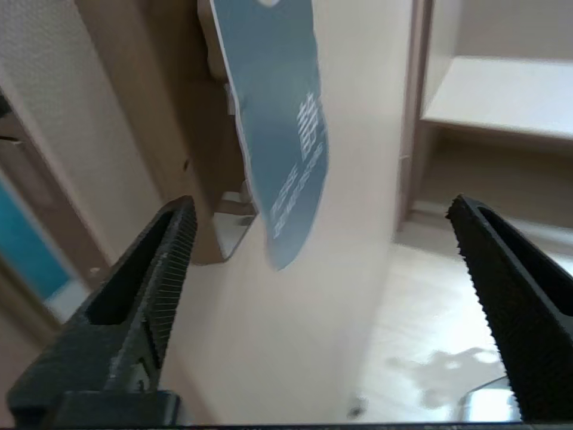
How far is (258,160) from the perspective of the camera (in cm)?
14.4

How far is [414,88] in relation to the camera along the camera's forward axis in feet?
3.548

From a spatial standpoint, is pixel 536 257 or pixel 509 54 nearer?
pixel 536 257

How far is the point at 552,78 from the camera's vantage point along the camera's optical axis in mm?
1256

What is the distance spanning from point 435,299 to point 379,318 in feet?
0.592

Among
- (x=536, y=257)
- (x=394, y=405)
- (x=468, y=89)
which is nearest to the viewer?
(x=536, y=257)

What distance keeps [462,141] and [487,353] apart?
90.3cm

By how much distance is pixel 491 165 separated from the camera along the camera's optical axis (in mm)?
1481

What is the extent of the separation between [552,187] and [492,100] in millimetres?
439

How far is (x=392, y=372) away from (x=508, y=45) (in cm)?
119.1

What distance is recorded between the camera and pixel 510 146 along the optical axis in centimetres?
153.1

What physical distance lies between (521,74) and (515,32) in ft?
0.542

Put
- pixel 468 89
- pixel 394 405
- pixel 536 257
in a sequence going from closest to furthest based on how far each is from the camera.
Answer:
pixel 536 257 → pixel 394 405 → pixel 468 89

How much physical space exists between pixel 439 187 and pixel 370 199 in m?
0.644

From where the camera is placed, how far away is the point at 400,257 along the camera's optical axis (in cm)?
127.9

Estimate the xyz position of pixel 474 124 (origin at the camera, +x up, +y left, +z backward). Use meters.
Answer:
(0.259, -0.537, -1.102)

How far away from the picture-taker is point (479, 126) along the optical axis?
3.559ft

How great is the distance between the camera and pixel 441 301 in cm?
114.8

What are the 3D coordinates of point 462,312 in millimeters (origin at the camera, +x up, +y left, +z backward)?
(-280, -511, -1116)

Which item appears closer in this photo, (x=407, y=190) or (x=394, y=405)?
(x=394, y=405)

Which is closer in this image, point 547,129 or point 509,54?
point 547,129

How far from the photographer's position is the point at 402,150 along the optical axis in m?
1.191

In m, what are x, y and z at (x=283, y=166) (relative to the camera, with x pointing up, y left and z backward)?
(0.021, 0.001, -0.168)
